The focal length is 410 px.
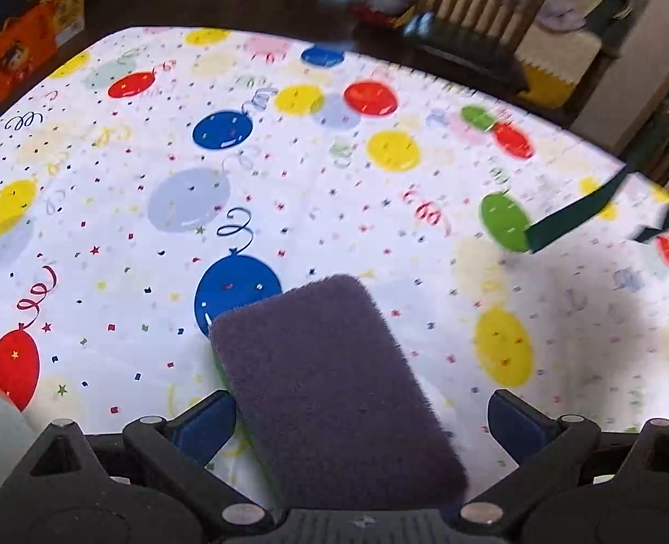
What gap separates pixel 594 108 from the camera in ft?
5.118

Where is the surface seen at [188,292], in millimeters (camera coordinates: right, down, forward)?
(-74, 10, 195)

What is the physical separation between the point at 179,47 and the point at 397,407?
358 mm

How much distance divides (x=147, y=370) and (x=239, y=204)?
108 millimetres

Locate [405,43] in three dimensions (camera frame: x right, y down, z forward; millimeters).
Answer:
(221, -766, 1185)

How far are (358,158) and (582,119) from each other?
1935 mm

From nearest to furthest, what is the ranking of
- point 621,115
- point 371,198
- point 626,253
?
point 371,198, point 626,253, point 621,115

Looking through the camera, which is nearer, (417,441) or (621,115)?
(417,441)

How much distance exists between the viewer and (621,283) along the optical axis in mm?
256

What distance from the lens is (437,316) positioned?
0.212 metres

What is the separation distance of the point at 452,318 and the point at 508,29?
157.4 centimetres

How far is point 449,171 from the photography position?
10.95 inches

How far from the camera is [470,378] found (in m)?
0.196

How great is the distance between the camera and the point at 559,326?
22.3 cm

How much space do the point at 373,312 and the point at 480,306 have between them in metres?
0.082

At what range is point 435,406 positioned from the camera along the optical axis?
0.185 meters

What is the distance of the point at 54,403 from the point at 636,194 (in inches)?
19.76

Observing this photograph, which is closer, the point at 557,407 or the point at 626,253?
the point at 557,407

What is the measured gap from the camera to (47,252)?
0.631ft

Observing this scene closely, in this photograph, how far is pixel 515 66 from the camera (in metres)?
1.202

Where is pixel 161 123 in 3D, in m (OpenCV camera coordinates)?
(-0.125, -0.107, 0.259)

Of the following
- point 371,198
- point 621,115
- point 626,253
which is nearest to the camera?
point 371,198

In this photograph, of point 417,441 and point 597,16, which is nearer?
point 417,441
